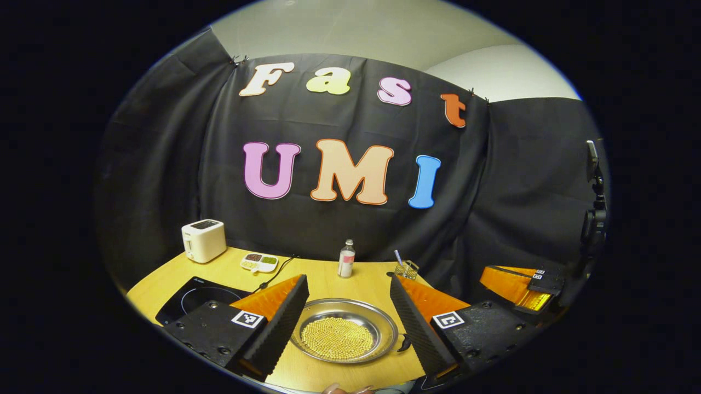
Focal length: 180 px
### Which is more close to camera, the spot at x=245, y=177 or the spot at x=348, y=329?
The spot at x=348, y=329

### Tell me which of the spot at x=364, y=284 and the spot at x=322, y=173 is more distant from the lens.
The spot at x=322, y=173

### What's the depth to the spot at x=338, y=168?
75.2 centimeters

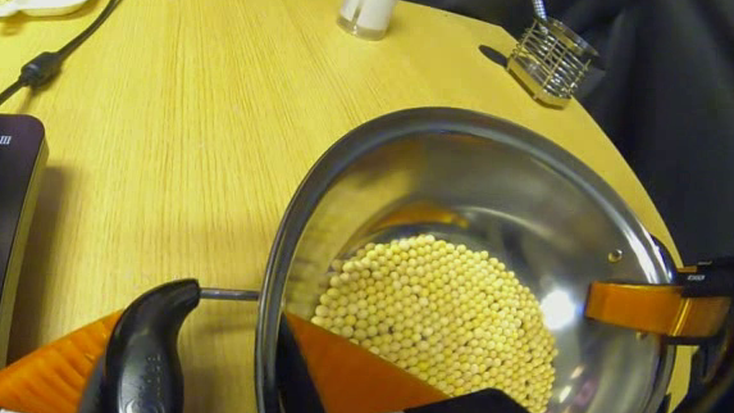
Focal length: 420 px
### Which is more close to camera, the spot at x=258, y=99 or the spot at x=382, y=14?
The spot at x=258, y=99

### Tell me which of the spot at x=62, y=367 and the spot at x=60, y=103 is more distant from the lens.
The spot at x=60, y=103

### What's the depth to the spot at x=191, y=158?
22.5 centimeters

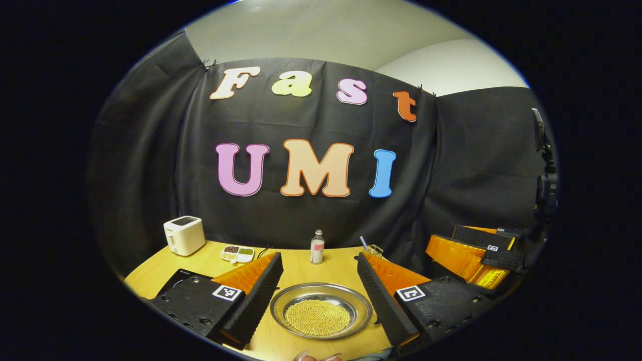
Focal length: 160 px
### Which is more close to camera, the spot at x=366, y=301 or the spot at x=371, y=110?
The spot at x=366, y=301

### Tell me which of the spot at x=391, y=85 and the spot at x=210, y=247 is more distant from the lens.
The spot at x=391, y=85

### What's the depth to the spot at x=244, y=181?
74.1 centimeters

